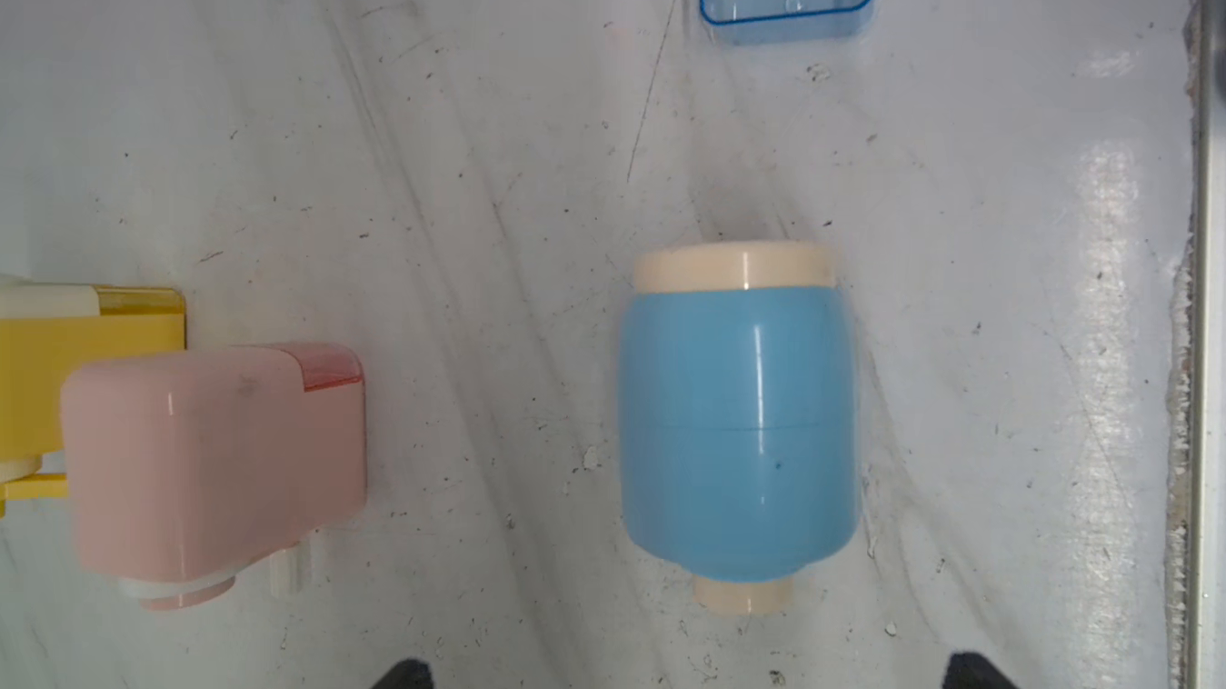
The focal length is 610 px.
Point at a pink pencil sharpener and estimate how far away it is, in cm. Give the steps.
Location: (219, 441)
Edge pixels: (207, 351), (230, 586)
Span in pixels = √((230 - 207)² + (586 - 351)²) = 236 px
Actual span ≈ 7.3 cm
Depth = focal length × actual span / span in pixels = 610 × 7.3 / 236 = 18.9 cm
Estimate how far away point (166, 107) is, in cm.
26.1
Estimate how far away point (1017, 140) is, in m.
0.177
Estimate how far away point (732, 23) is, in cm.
19.4
